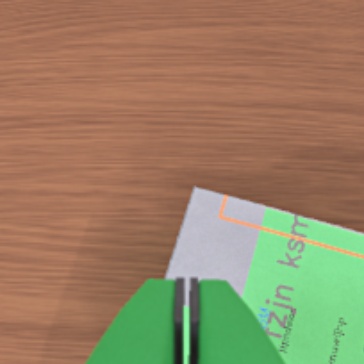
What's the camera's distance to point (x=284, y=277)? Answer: 18.2 cm
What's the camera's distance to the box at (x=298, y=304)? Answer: 17.8 cm
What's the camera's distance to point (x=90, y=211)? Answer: 23.5 cm
